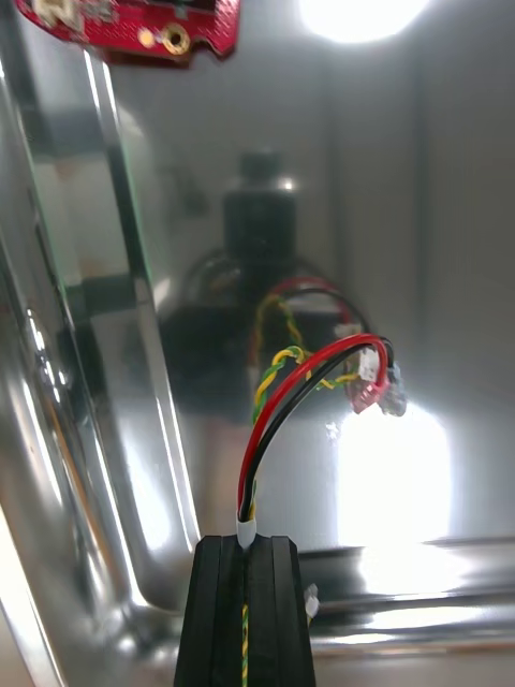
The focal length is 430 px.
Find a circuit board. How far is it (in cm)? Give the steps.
Location: (172, 29)
Edges: (45, 30), (237, 30)
Size in the image = 237 − 45 = 192 px
Actual size ≈ 4.5 cm
Depth = focal length × actual size / size in the image = 430 × 4.5 / 192 = 10.1 cm
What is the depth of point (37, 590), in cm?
13.2
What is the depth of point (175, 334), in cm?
13.1
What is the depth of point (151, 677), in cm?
15.4
